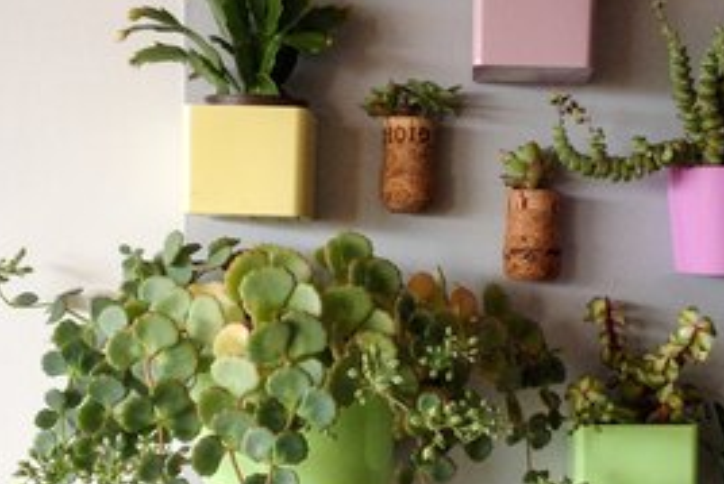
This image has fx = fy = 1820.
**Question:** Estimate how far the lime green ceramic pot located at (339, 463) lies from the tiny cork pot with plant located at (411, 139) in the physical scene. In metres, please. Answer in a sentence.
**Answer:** The Euclidean distance from the tiny cork pot with plant located at (411, 139) to the lime green ceramic pot located at (339, 463) measures 0.153 m.

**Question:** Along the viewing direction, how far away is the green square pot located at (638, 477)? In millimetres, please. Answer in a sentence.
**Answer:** The green square pot located at (638, 477) is at a depth of 807 mm.

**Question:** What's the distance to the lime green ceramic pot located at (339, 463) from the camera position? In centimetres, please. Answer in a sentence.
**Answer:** The z-distance from the camera to the lime green ceramic pot located at (339, 463) is 76.8 cm.

